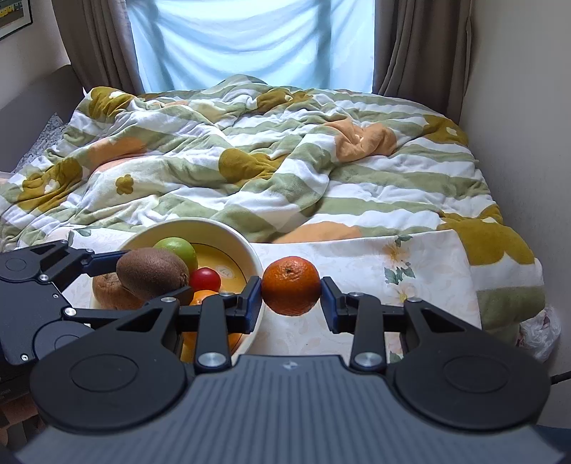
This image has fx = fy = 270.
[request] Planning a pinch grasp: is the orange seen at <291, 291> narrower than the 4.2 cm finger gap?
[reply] Yes.
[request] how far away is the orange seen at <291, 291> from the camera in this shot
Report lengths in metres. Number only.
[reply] 0.122
